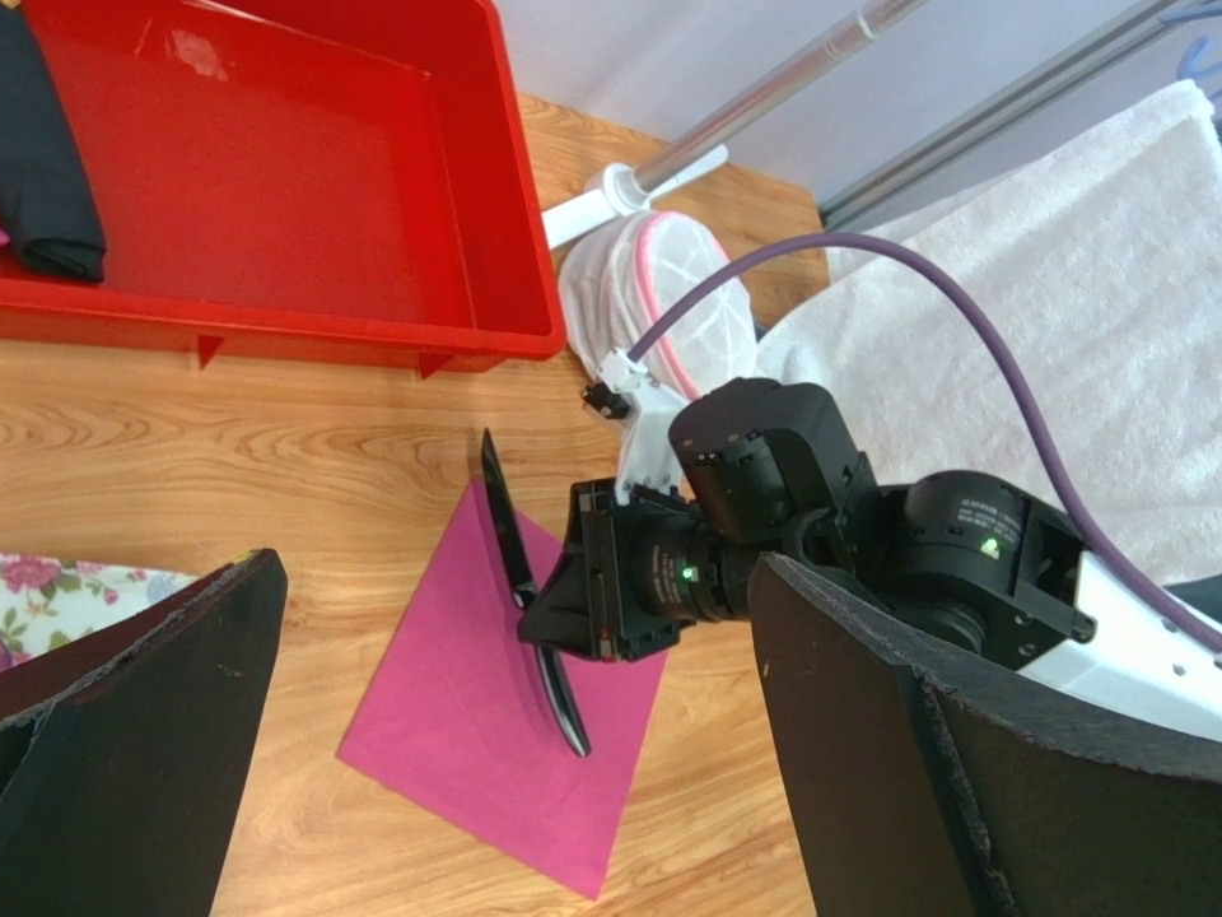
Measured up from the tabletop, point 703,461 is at 22.7 cm.
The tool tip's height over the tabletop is 33.4 cm.
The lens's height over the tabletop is 45.4 cm.
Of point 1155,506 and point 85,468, point 85,468 is lower.
